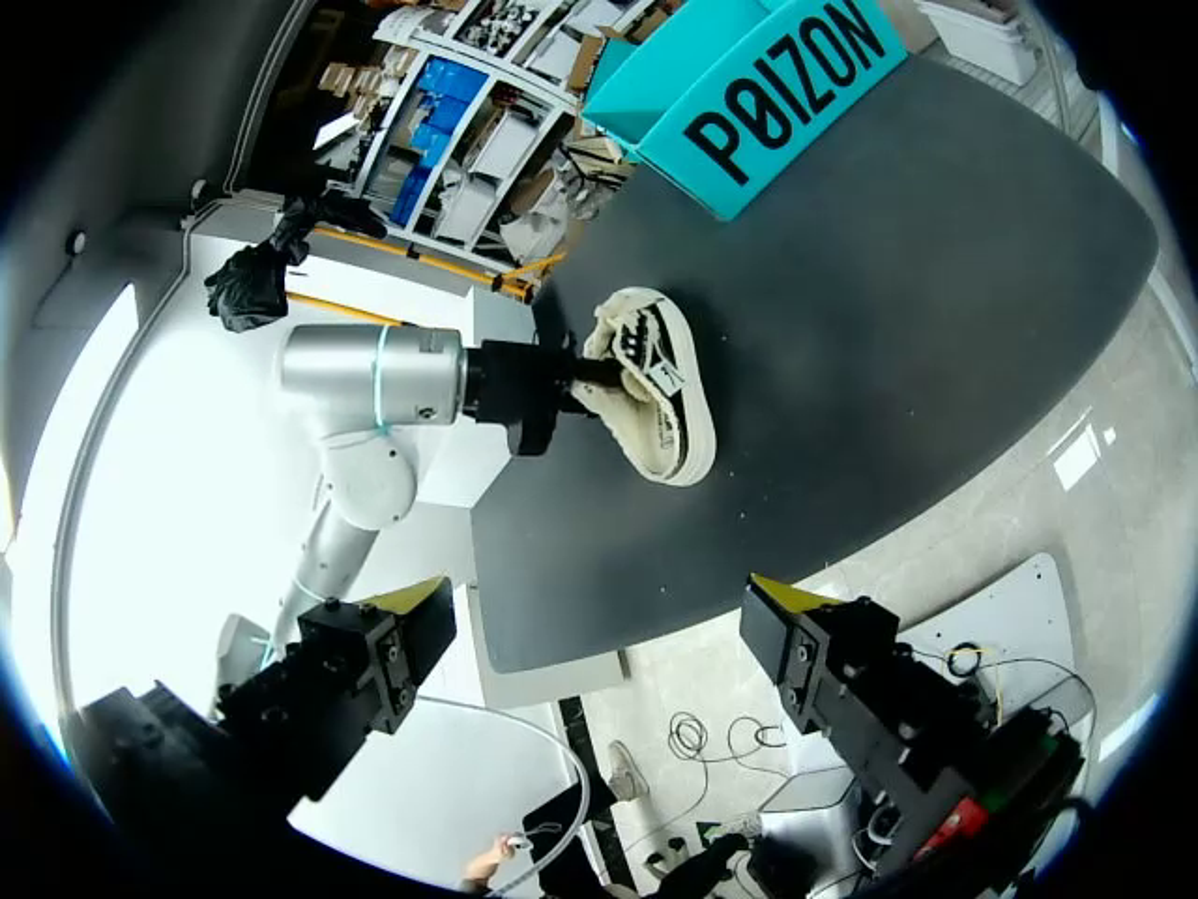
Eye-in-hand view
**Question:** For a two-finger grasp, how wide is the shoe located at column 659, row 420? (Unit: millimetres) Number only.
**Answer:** 124

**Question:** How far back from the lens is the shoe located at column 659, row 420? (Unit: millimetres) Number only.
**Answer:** 395

